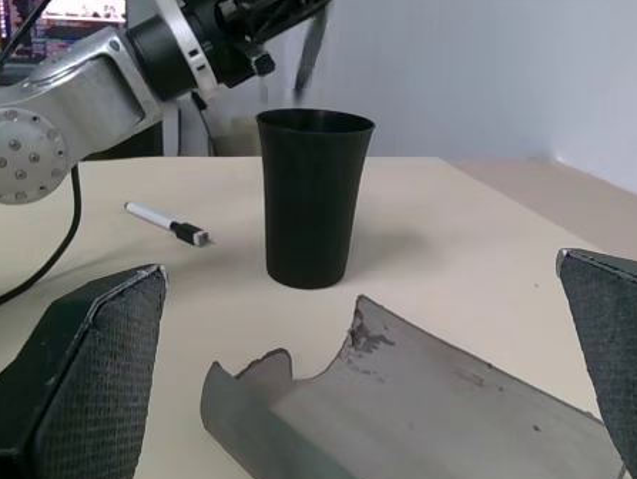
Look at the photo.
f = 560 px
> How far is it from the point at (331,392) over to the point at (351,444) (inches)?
1.5 in
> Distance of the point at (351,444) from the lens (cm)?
25.8 cm
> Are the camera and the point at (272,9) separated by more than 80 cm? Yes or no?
no
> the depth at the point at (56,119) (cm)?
30.6 cm
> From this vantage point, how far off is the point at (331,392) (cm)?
29.3 cm
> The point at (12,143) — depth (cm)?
29.6 cm
